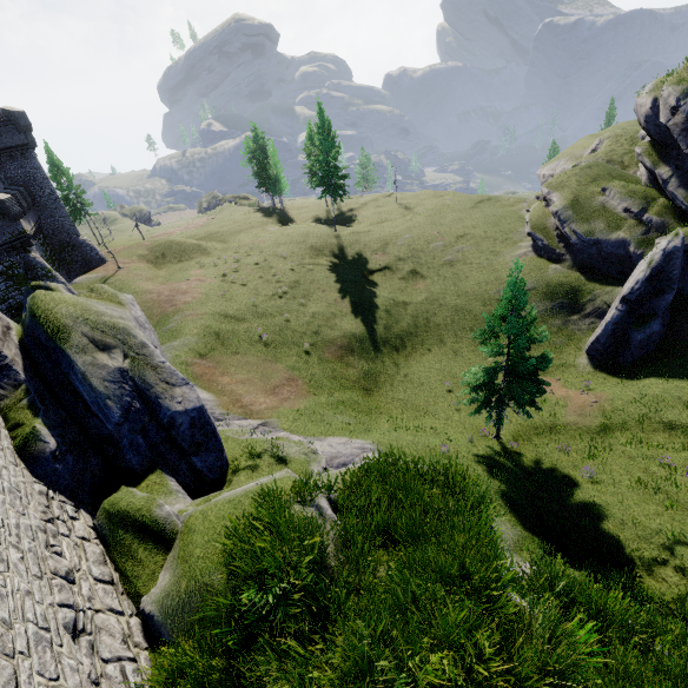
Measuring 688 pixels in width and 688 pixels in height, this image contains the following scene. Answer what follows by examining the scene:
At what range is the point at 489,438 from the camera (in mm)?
22072

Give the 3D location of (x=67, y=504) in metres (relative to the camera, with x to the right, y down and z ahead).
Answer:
(-6.71, 3.91, 9.23)

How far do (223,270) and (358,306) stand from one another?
52.5ft

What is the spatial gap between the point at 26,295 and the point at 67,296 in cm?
207

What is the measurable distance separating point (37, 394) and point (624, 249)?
1508 inches

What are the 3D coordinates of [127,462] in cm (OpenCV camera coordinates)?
(-622, 341, 1092)

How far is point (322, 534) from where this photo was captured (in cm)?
674

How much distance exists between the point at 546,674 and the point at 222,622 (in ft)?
15.9

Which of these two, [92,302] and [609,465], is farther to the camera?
[609,465]

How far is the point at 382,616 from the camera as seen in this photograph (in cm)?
533

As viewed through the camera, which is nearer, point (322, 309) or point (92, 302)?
point (92, 302)

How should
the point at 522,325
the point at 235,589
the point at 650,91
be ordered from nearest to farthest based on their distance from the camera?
the point at 235,589
the point at 522,325
the point at 650,91

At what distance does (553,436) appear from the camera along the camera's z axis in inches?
877

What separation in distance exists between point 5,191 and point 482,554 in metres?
45.7

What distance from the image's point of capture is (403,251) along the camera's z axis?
45.2 m

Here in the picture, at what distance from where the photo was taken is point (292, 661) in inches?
210

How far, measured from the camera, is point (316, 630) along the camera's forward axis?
558cm

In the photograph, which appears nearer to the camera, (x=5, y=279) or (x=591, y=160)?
(x=5, y=279)

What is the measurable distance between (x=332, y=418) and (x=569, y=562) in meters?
13.4

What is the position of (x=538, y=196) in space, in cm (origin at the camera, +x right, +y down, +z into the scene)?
(2455, -1861, 4715)

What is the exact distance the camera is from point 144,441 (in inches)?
439

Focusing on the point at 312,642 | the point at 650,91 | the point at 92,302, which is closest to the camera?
the point at 312,642

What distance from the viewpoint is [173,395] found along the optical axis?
40.0 ft
